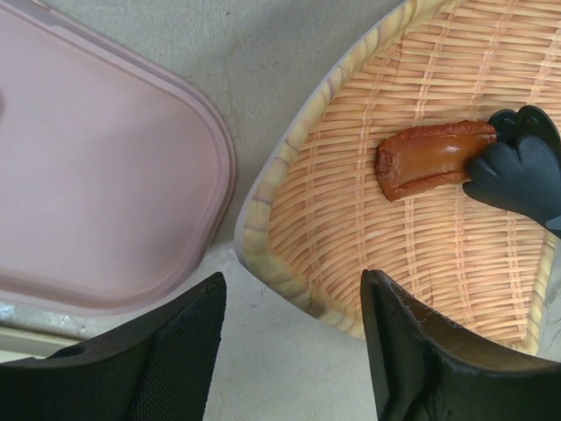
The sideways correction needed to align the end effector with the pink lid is 79 millimetres to the left.
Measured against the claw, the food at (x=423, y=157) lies right.
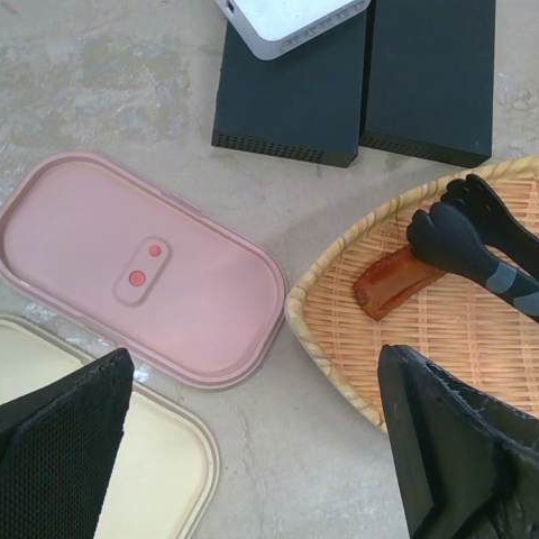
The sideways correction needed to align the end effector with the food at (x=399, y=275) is 80 millimetres to the right.
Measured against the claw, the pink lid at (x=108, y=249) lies left.
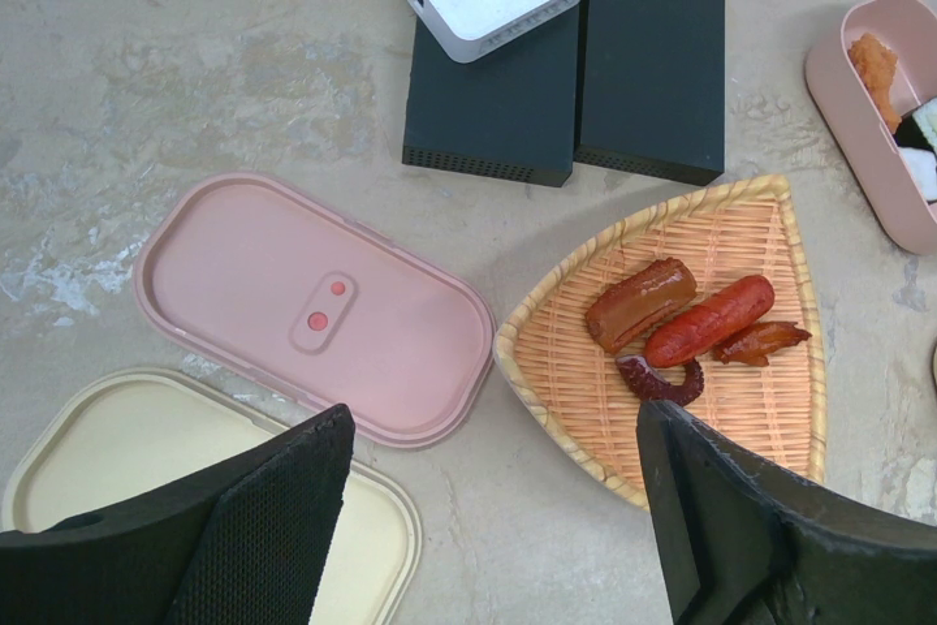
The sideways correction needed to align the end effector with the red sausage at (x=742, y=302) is 134 millimetres to the right.
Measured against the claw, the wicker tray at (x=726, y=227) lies right.
